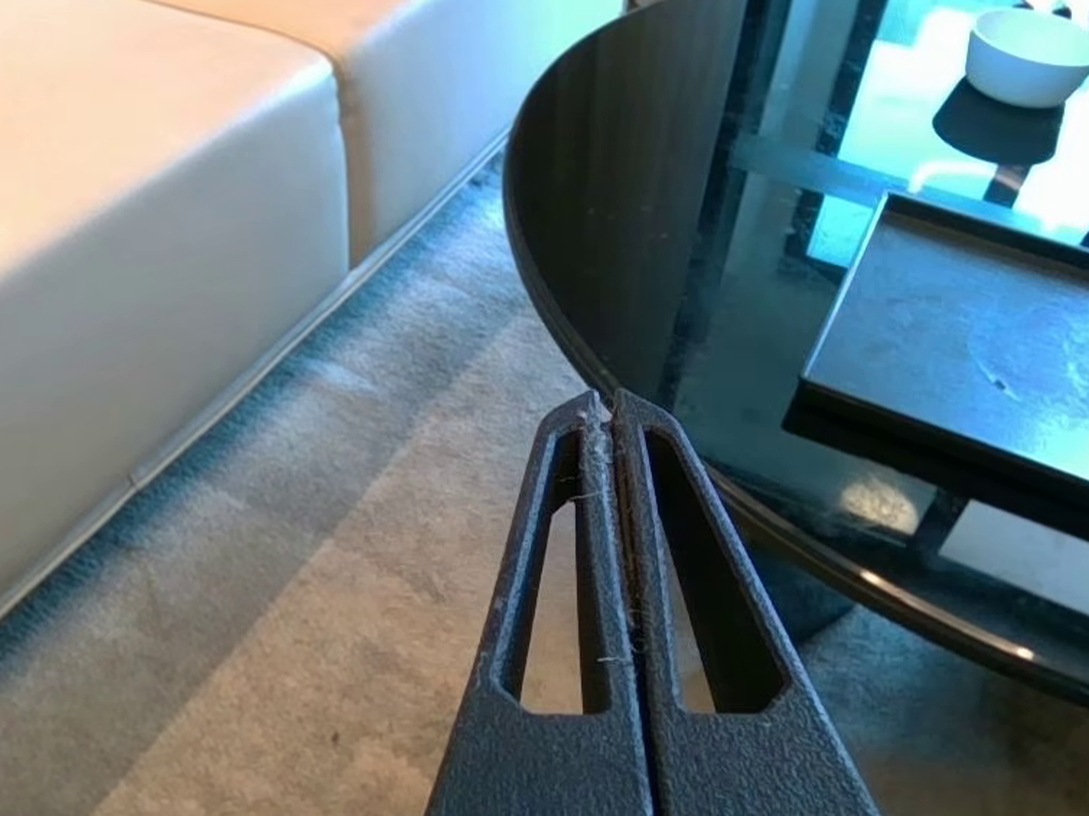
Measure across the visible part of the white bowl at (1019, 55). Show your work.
Actual span ≈ 10.4 cm
Edges: (968, 43), (1088, 73)
Apparent span = √((1088 - 968)² + (73 - 43)²) = 124 px
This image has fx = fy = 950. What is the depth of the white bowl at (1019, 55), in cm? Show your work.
Distance from the camera = focal length × actual span / apparent span = 950 × 10.4 / 124 = 79.7 cm
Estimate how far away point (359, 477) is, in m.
1.085
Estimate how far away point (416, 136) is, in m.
1.121
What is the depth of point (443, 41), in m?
1.107
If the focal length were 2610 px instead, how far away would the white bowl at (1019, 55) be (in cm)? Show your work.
Distance from the camera = focal length × actual span / apparent span = 2610 × 10.4 / 124 = 218.9 cm
